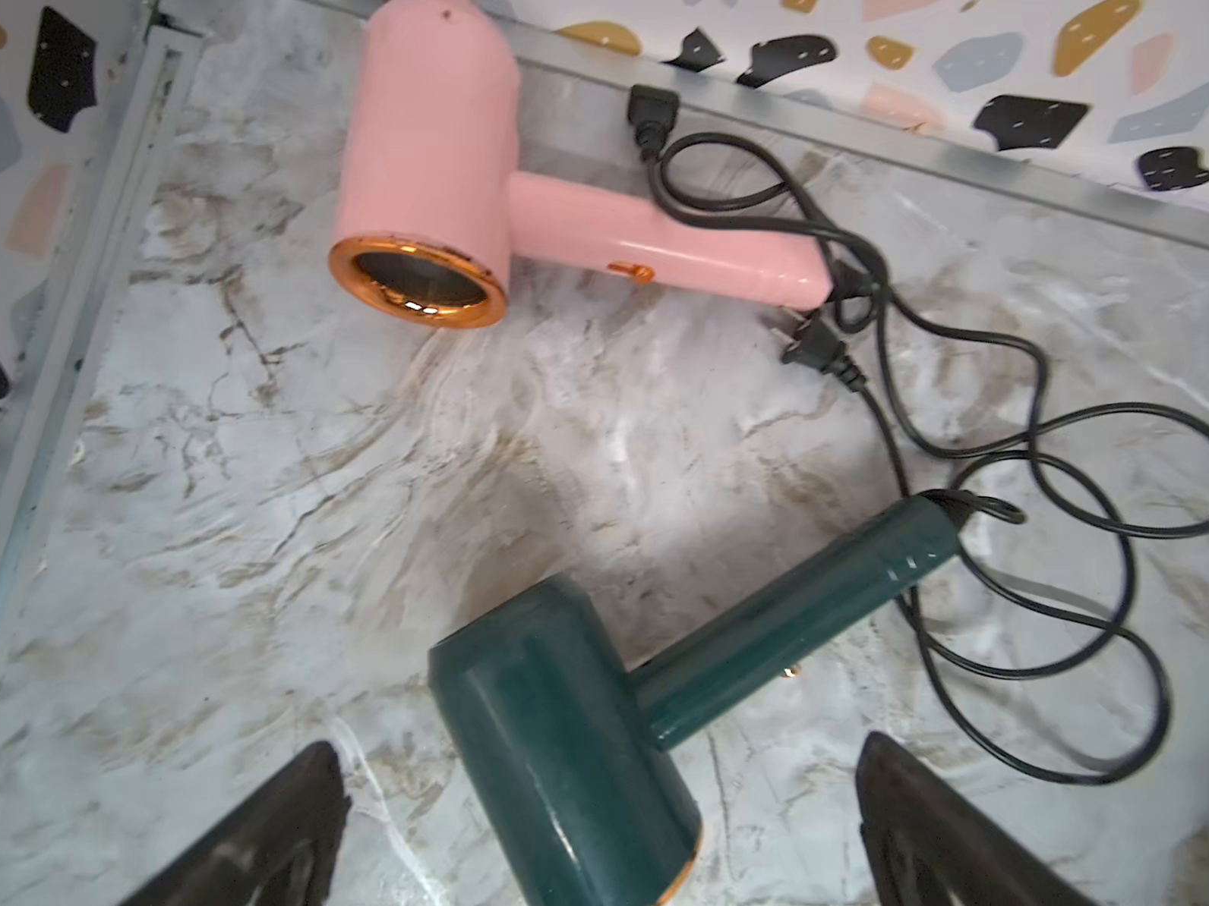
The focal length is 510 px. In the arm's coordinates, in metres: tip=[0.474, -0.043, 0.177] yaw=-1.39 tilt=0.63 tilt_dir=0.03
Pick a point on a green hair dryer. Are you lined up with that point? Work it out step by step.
Green hair dryer: pixel (557, 748)
Spot straight below the gripper: (572, 661)
Offset right in the picture ≈ -0.006 m
Offset up in the picture ≈ -0.026 m
Picture right, in the arm's axes = (cos(yaw), sin(yaw)) = (cos(-1.39), sin(-1.39)) = (0.180, -0.984)
Picture up, in the arm's axes = (-sin(yaw), cos(yaw)) = (0.984, 0.180)
Move = offset right × picture right + offset up × picture up = -0.006 × (0.180, -0.984) + (-0.026) × (0.984, 0.180) = (-0.027, 0.001) m
Target = tip + move = (0.474, -0.043) + (-0.027, 0.001) = (0.447, -0.042) m
Length of the move = √((-0.027)² + 0.001²) = 0.027 m
Lined up (within 0.02 m)? 0.027 ≥ 0.02, so no
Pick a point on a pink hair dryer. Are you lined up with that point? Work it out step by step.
Pink hair dryer: pixel (432, 158)
Spot straight below the gripper: (572, 661)
Offset right in the picture ≈ -0.057 m
Offset up in the picture ≈ 0.183 m
Picture right, in the arm's axes = (cos(yaw), sin(yaw)) = (cos(-1.39), sin(-1.39)) = (0.180, -0.984)
Picture up, in the arm's axes = (-sin(yaw), cos(yaw)) = (0.984, 0.180)
Move = offset right × picture right + offset up × picture up = -0.057 × (0.180, -0.984) + 0.183 × (0.984, 0.180) = (0.170, 0.089) m
Target = tip + move = (0.474, -0.043) + (0.170, 0.089) = (0.644, 0.046) m
Length of the move = √(0.170² + 0.089²) = 0.192 m
Lined up (within 0.02 m)? 0.192 ≥ 0.02, so no
